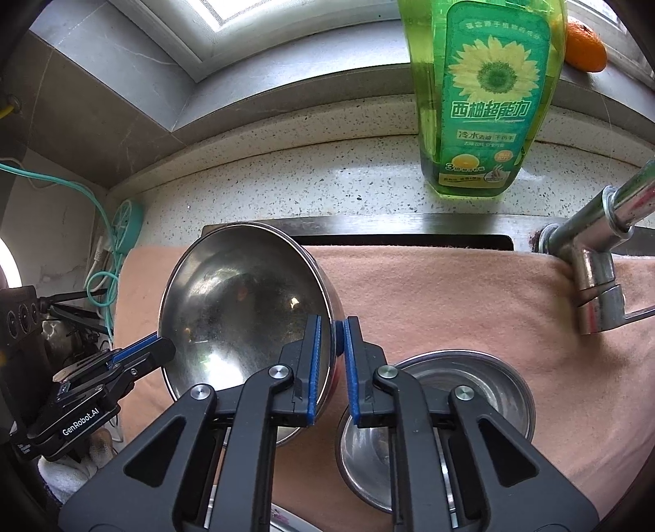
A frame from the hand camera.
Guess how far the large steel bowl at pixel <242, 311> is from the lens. Around 0.171 meters.
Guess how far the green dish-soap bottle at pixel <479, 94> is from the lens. Around 0.091 meters.
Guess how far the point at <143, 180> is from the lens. Around 0.369 meters.
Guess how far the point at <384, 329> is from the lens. Around 0.172 meters.
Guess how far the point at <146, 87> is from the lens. Around 0.209 meters.
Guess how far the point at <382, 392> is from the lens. Around 0.073 meters.
